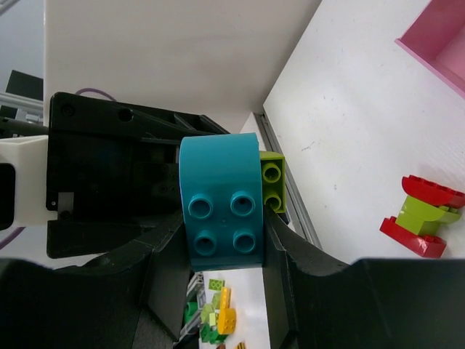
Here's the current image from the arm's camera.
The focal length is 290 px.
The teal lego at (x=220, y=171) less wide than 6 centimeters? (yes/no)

yes

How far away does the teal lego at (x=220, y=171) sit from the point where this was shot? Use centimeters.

10.9

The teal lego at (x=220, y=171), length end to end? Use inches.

2.2

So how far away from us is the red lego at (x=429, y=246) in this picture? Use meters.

0.314

